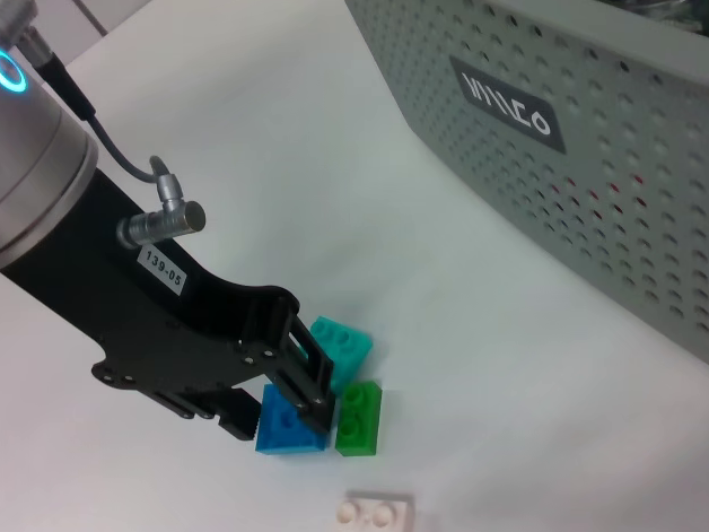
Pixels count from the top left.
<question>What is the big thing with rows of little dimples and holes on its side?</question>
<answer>It is a plastic storage basket or bin.</answer>
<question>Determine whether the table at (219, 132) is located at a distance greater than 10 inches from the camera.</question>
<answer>Yes</answer>
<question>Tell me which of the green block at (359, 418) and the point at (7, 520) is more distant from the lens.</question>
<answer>point at (7, 520)</answer>
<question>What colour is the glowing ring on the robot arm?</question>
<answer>Light blue</answer>
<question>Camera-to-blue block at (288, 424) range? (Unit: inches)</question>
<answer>12.1</answer>
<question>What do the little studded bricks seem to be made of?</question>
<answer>Plastic</answer>
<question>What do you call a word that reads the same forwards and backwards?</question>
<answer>A palindrome</answer>
